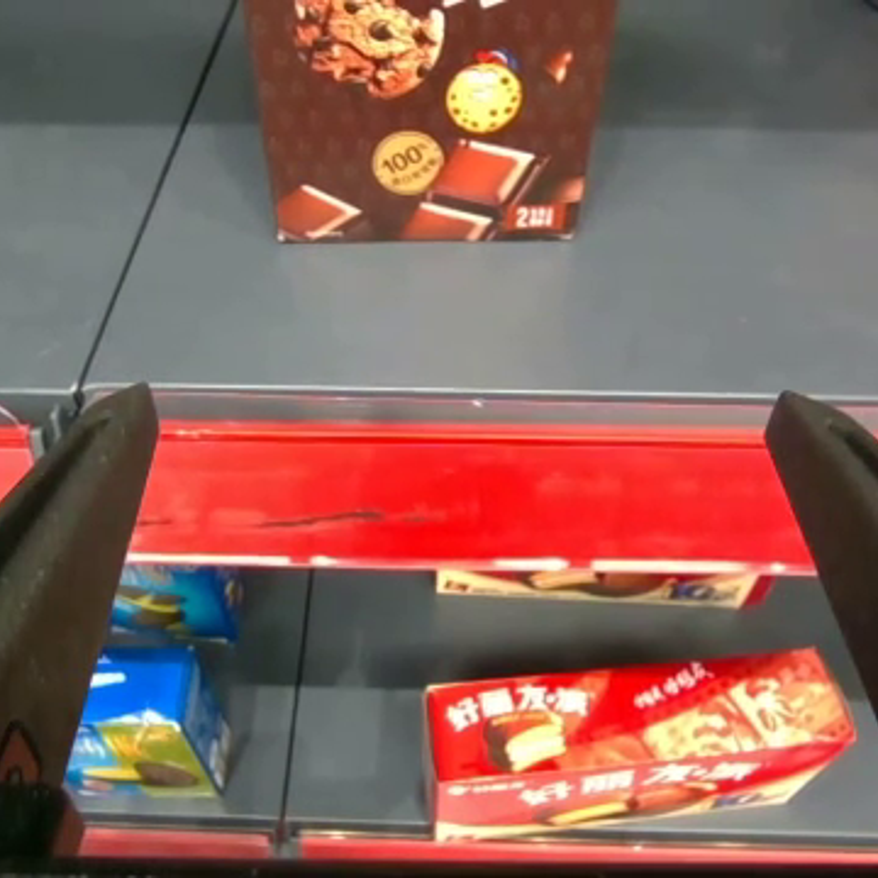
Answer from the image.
The actual length of the red snack box is close to 25.0 cm.
The vector from the red shelf-edge strip to the red snack box has a length of 32.0 cm.
The distance from the camera to the red shelf-edge strip is 21.9 cm.
